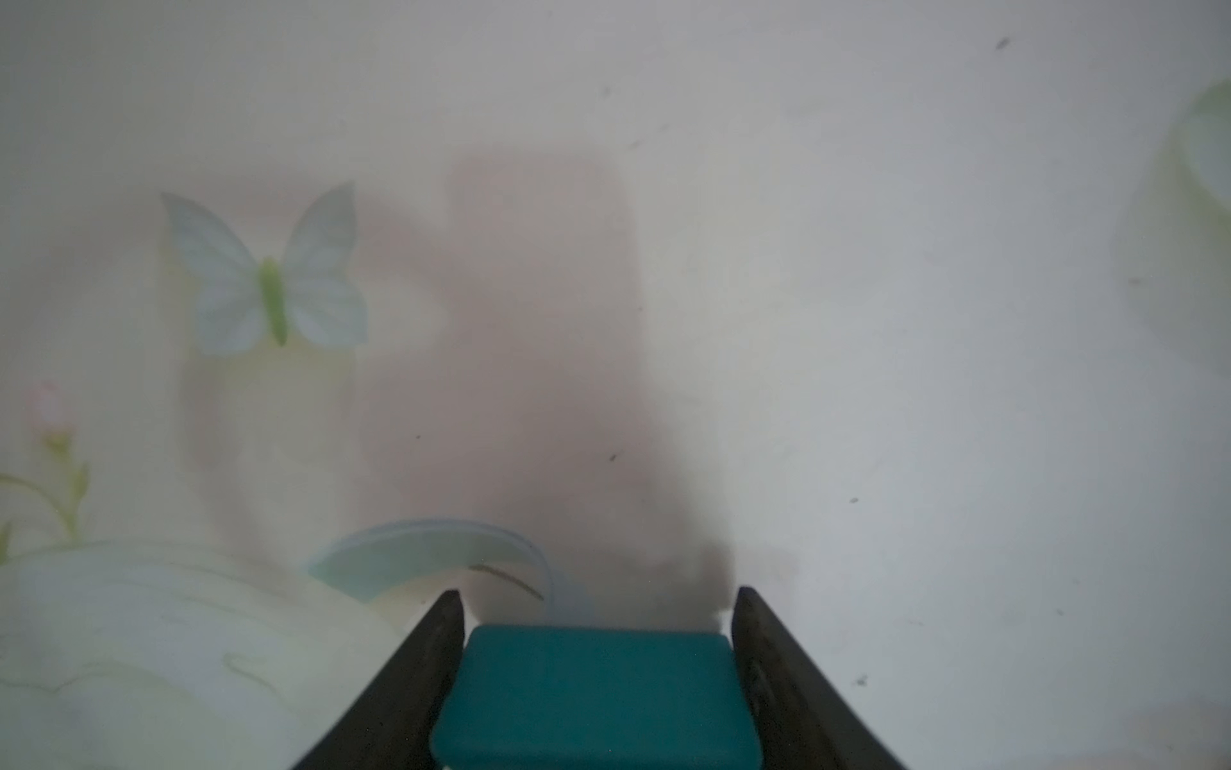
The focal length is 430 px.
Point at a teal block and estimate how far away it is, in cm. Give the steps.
Location: (574, 699)
Edge pixels: (447, 697), (743, 697)
Apparent size = 743 - 447 = 296 px
Real size ≈ 5.5 cm
Depth = focal length * real size / apparent size = 430 * 5.5 / 296 = 8.0 cm
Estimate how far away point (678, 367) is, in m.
0.093
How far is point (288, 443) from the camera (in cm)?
9.9
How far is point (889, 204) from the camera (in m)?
0.086
